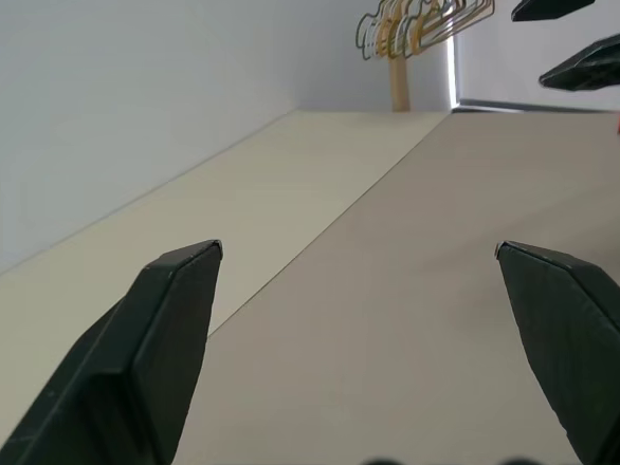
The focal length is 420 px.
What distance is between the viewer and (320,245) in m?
0.495

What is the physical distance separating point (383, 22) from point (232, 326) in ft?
1.944

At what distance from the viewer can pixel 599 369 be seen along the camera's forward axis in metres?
0.067

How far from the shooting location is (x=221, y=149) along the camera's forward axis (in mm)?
840

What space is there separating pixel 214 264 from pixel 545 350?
7.4 centimetres

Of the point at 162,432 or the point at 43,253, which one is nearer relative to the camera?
the point at 162,432

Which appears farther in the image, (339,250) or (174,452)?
(339,250)

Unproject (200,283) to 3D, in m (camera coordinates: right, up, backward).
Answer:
(-0.023, -0.011, -0.088)

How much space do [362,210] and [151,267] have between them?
0.475m

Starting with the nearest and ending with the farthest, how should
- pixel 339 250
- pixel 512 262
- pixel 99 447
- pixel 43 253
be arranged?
pixel 99 447
pixel 512 262
pixel 339 250
pixel 43 253

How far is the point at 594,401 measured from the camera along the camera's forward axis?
68mm

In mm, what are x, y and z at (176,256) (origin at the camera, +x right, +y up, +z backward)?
(-28, -5, -86)

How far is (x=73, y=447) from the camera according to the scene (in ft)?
0.192

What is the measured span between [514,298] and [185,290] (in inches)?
2.91

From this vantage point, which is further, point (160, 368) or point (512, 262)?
point (512, 262)

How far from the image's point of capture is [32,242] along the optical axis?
0.608 meters

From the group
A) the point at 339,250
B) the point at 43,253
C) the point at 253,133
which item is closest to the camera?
the point at 339,250

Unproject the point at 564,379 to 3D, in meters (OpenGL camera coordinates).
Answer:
(0.047, -0.028, -0.076)

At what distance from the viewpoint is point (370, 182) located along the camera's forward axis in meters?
0.606

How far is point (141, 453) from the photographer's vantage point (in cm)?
6.9

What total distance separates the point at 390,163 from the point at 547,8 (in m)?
0.390

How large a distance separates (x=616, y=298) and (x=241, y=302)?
39.0cm

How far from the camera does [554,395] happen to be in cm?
7.9
